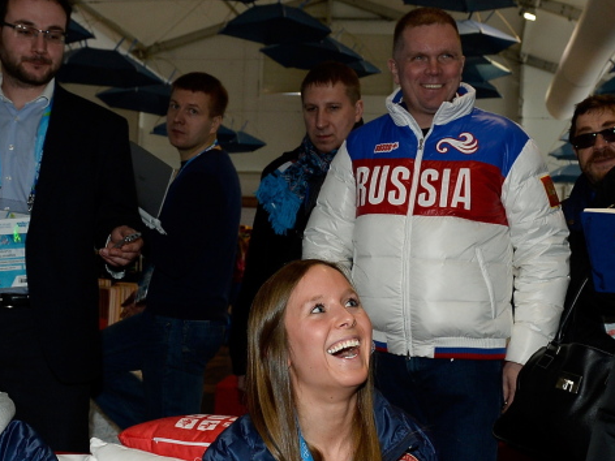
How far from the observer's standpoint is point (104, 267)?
274 cm

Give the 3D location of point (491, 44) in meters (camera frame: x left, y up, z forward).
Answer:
(-1.80, 1.81, 9.71)

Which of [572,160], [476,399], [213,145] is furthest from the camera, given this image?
[572,160]

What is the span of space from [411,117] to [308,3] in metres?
17.7

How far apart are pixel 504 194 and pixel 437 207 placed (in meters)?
0.18

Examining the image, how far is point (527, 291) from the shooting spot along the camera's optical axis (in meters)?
2.46

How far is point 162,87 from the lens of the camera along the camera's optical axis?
509 inches

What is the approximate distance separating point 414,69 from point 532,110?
1732 cm

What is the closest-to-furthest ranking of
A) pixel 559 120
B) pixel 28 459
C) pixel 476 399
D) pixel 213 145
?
pixel 28 459 < pixel 476 399 < pixel 213 145 < pixel 559 120

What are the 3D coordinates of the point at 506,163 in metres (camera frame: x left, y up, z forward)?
(-0.50, 0.17, 2.48)

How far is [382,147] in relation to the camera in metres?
2.58

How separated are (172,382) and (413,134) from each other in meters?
1.32

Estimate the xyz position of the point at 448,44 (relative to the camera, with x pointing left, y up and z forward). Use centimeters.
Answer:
(-36, 47, 255)

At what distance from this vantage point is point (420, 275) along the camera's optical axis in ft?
7.96

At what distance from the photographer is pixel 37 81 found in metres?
2.61

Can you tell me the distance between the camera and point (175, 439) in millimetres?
2121

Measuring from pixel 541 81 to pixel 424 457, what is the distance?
60.3 ft

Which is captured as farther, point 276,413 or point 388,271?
point 388,271

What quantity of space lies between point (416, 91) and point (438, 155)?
0.18 metres

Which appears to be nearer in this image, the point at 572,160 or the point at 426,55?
the point at 426,55

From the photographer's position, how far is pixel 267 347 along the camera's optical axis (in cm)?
182

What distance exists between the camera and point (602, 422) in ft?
4.81

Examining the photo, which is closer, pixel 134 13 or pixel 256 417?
pixel 256 417
